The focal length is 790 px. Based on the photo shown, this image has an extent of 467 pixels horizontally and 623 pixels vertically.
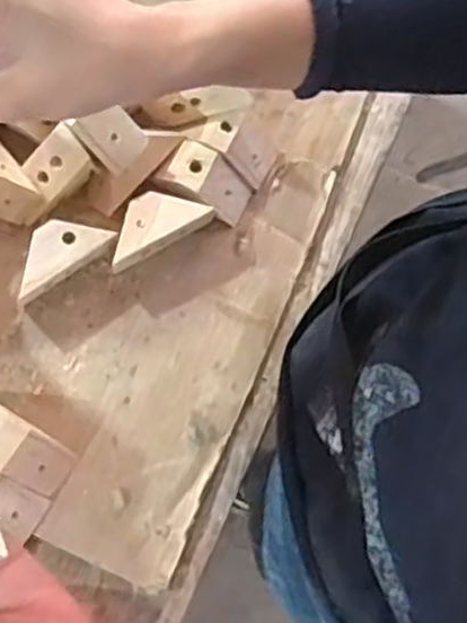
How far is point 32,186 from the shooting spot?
1.816ft

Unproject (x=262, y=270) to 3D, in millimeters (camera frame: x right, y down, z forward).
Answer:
(21, -32, 596)

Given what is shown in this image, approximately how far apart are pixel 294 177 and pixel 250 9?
290 mm

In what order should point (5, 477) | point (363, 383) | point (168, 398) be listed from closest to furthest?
point (363, 383) < point (5, 477) < point (168, 398)

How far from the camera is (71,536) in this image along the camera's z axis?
21.73 inches

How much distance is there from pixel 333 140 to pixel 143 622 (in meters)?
0.377

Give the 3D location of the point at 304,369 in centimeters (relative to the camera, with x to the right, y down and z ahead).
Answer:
(4.3, 3.5, 49.9)

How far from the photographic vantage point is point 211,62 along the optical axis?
1.066ft

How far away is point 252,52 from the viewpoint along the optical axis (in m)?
0.331

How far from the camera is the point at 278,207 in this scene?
0.607 metres

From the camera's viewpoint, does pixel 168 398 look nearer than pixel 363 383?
No

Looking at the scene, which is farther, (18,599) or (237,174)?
(237,174)

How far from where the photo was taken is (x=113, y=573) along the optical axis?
1.814ft

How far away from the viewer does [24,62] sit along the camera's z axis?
0.303 m

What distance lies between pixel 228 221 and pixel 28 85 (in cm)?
30.6

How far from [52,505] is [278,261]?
23.9 centimetres

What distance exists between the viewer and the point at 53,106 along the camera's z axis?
1.028ft

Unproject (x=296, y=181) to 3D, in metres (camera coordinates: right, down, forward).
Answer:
(0.048, -0.102, 0.612)

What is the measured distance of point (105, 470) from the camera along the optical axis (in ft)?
1.847

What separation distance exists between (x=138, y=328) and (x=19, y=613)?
27.6cm

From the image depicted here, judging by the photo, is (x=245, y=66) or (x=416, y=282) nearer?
(x=245, y=66)

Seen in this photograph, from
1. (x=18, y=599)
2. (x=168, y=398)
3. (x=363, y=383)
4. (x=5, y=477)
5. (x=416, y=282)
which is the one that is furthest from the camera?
(x=168, y=398)

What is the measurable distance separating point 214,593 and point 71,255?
1.036 metres
